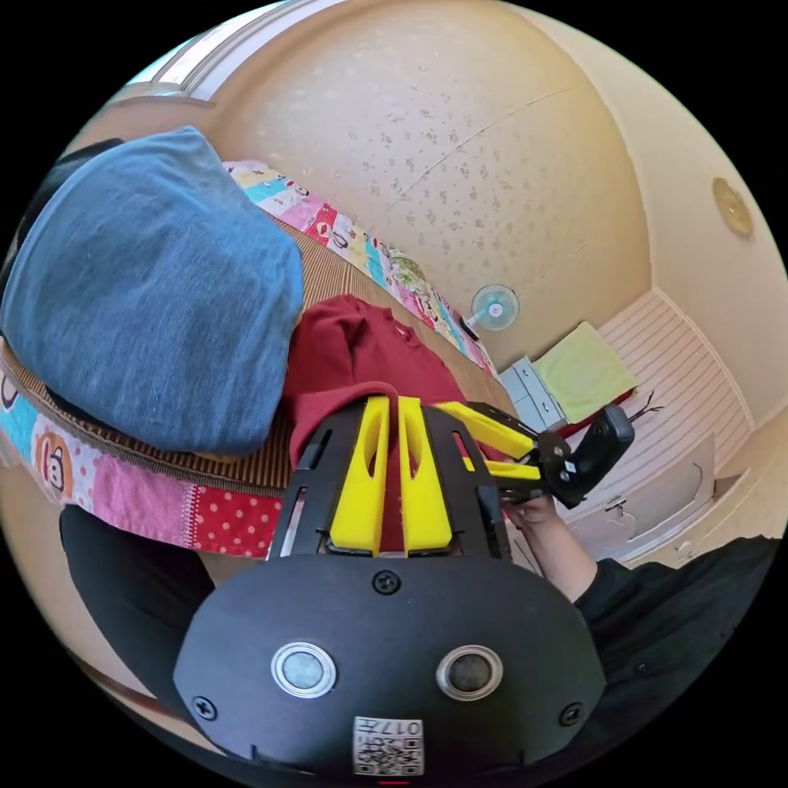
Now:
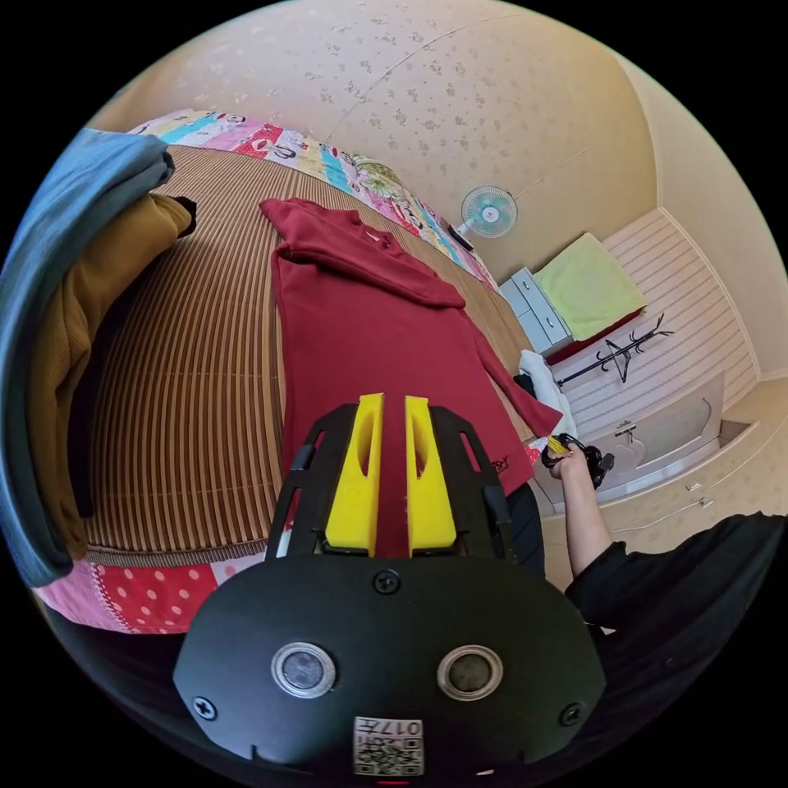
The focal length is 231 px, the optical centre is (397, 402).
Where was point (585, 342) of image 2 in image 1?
[578, 425]
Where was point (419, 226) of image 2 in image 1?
[434, 318]
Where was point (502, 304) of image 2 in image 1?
[498, 388]
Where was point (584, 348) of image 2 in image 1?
[577, 431]
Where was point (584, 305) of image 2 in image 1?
[578, 390]
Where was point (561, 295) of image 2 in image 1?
[558, 382]
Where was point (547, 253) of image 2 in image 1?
[547, 342]
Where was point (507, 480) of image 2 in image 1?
hidden
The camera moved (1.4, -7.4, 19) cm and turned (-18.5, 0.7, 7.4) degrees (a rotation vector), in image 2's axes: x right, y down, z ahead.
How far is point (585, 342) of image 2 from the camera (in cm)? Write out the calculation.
Same point in image 1: (578, 425)
Lens distortion: too large to triangulate
Depth by eye ≈ 214.8 cm
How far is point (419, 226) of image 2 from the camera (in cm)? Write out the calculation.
Same point in image 1: (434, 318)
Lens distortion: too large to triangulate
Depth by eye ≈ 99.6 cm
